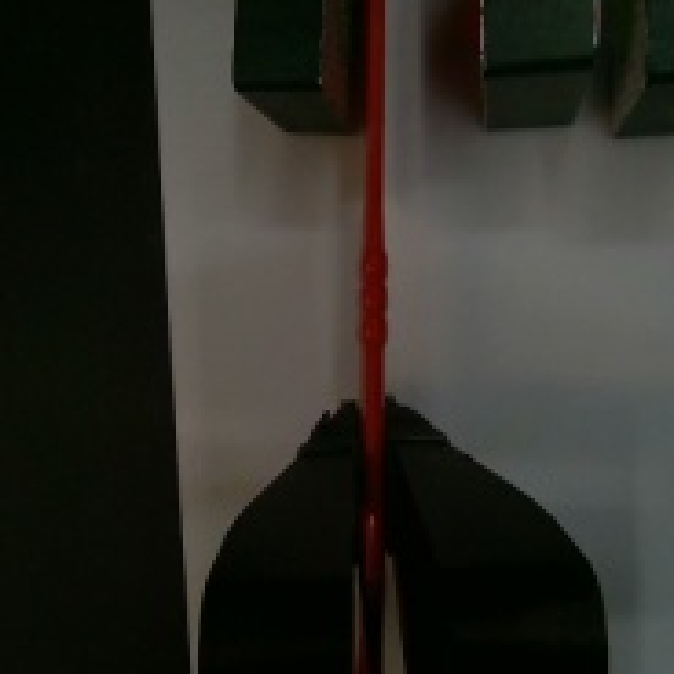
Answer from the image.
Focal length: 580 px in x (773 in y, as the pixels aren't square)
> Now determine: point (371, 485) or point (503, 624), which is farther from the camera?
point (371, 485)
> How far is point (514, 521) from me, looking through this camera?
around 8.4 cm
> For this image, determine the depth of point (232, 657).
around 7.0 cm
